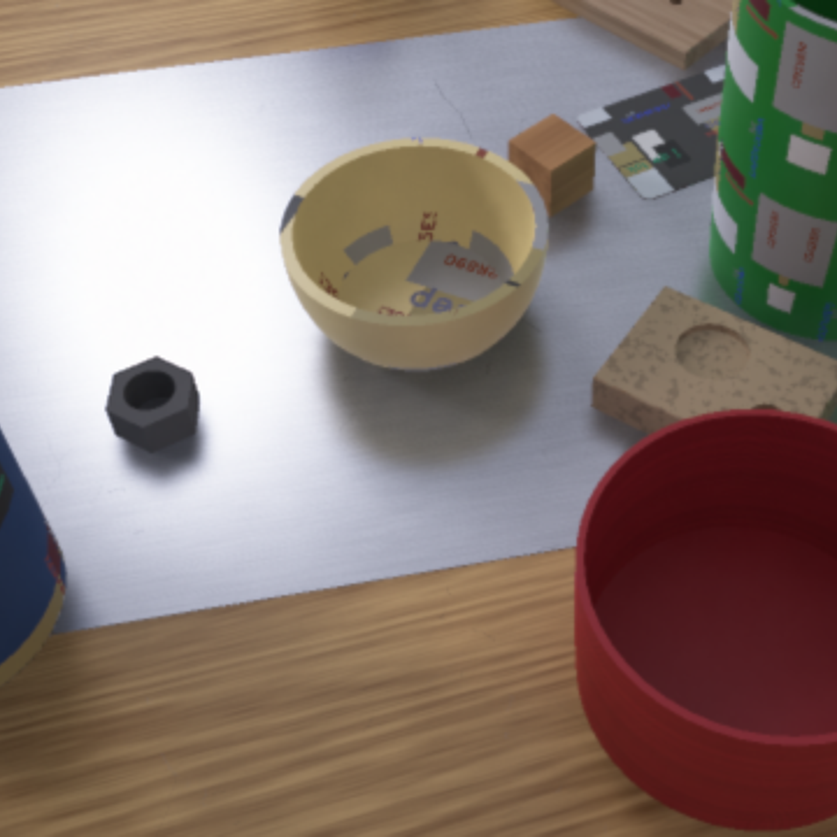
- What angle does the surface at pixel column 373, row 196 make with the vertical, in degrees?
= 16
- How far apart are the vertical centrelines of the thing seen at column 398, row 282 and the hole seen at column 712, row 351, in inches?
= 4.0
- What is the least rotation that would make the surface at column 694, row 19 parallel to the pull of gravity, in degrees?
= 90
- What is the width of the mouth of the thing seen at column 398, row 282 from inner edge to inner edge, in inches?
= 3.1
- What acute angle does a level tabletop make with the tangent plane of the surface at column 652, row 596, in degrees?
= 0
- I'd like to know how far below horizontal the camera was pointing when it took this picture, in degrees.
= 51
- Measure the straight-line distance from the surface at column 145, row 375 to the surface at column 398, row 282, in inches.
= 3.6
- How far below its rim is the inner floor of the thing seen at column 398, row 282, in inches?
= 1.3
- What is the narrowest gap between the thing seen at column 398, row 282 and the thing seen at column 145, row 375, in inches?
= 1.6
